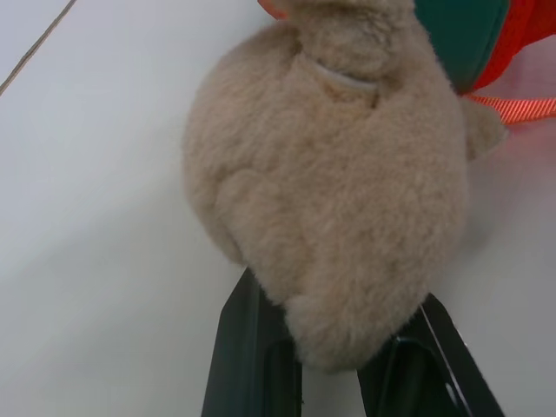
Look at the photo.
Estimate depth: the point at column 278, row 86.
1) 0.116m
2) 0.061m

2) 0.061m

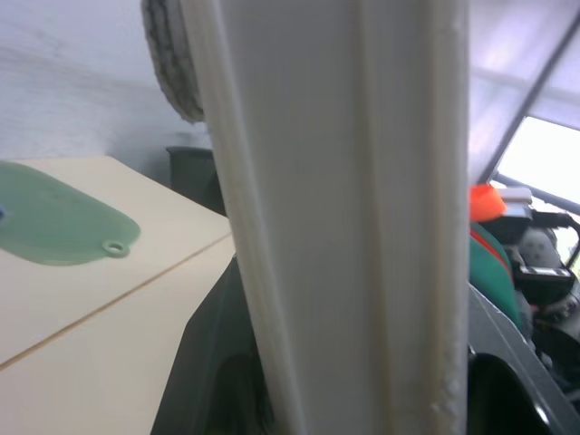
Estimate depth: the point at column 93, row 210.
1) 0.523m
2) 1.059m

1) 0.523m

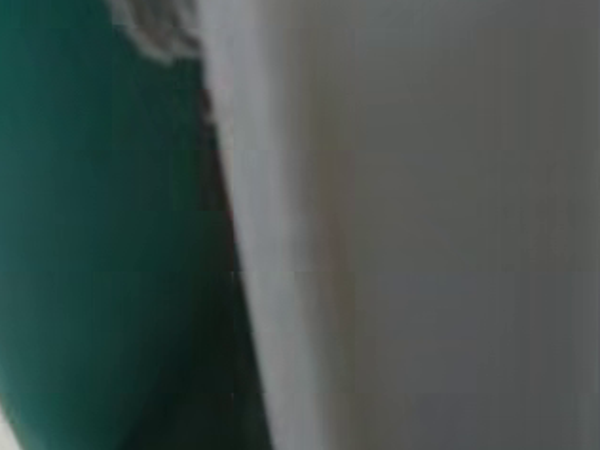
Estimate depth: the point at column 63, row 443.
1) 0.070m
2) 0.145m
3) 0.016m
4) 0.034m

1) 0.070m

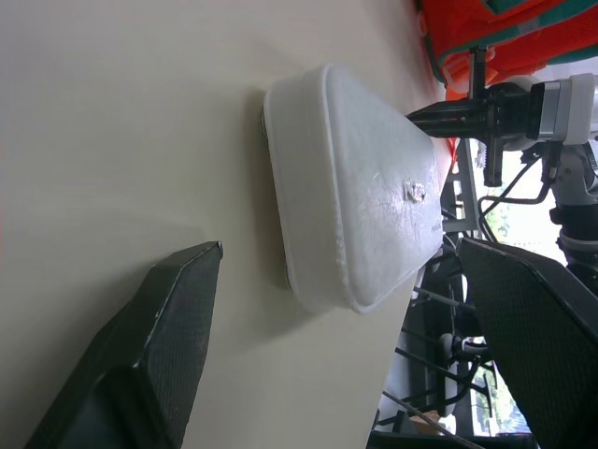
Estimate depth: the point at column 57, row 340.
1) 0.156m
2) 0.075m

2) 0.075m

